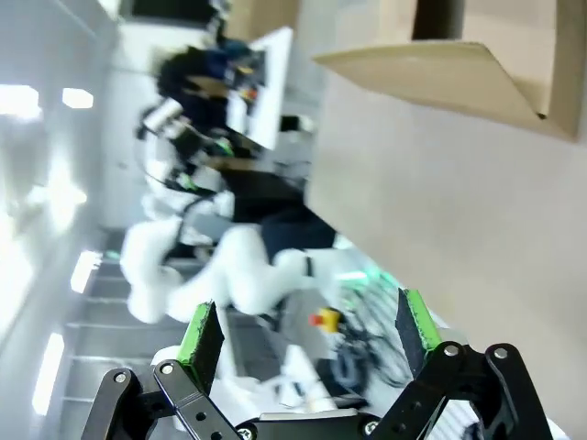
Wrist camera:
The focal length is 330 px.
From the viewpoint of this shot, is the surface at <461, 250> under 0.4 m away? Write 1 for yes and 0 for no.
0
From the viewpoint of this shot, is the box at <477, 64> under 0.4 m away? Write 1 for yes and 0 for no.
1
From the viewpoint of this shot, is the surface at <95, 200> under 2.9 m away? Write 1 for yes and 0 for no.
0
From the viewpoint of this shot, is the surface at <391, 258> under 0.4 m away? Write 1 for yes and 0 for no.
0
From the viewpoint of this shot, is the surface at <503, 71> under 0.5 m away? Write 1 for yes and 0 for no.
1
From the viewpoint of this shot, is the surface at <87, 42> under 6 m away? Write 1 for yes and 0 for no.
1
